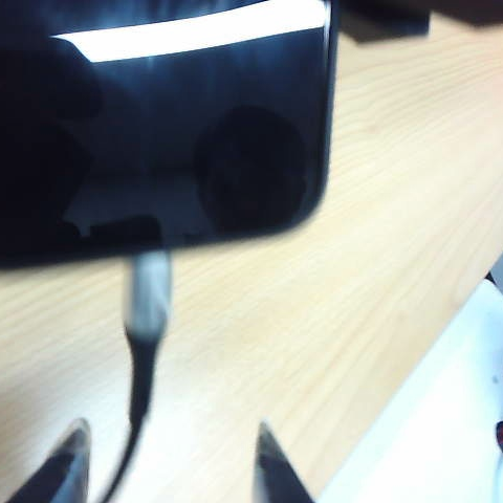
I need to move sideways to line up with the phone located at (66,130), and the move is 1.6 centimetres left.
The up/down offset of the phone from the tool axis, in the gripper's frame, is 5.8 centimetres up.
